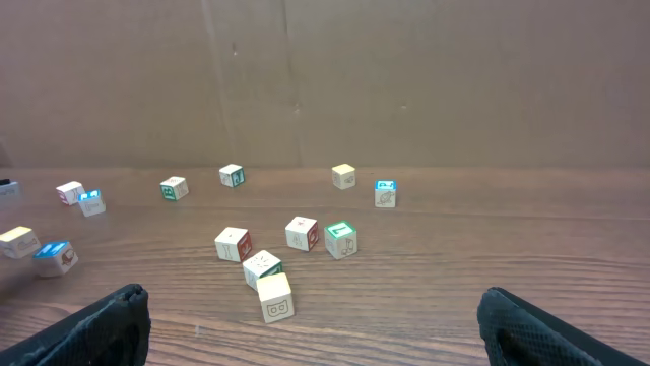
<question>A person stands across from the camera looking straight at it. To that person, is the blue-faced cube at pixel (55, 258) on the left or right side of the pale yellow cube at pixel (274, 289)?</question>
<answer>right</answer>
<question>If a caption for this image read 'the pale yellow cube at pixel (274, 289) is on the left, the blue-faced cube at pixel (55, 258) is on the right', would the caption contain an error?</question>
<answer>yes</answer>
